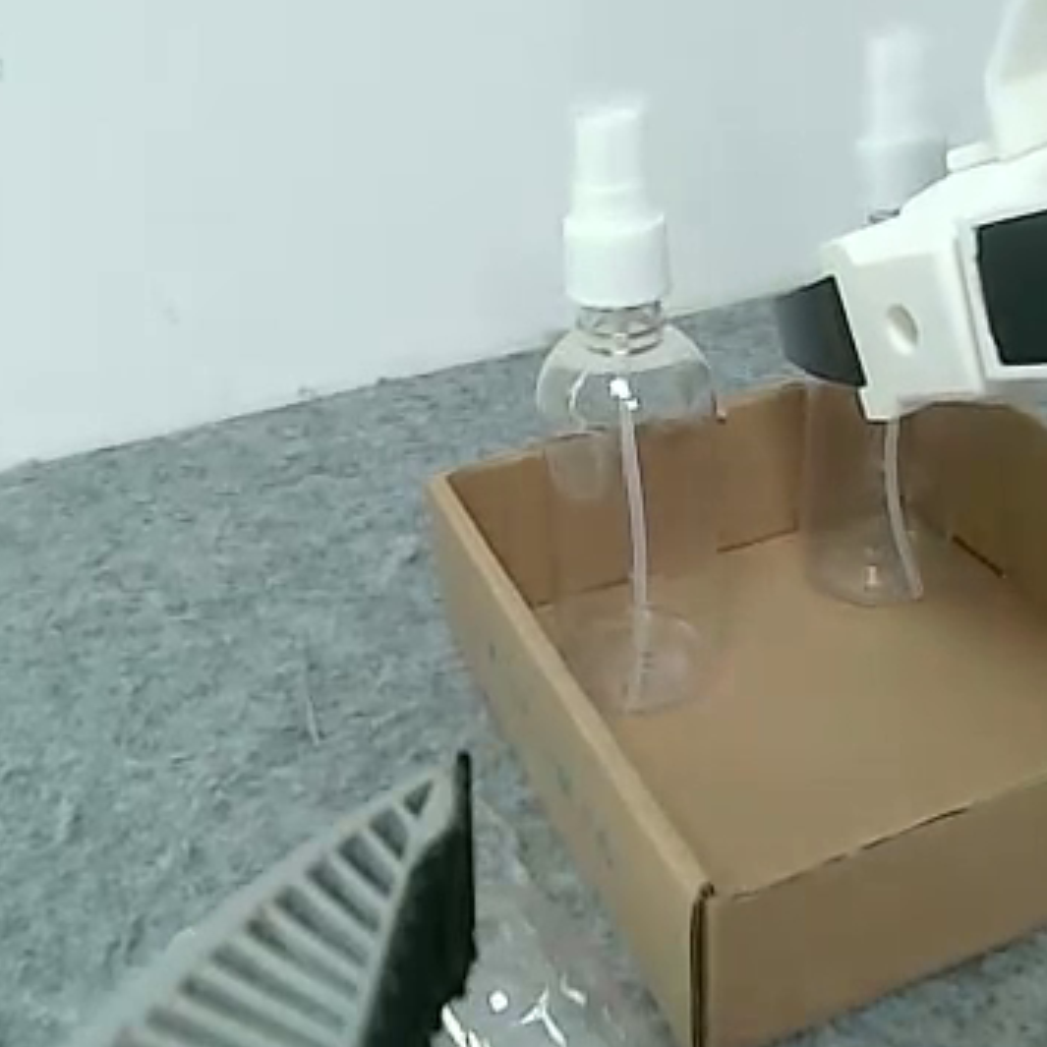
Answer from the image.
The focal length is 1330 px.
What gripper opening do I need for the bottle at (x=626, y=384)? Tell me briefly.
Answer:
Around 0.042 m, I'd say.
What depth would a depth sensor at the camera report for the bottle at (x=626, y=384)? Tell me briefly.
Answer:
It's about 0.301 m away.
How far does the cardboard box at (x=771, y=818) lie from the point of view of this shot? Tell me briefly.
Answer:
The depth is 0.314 m.
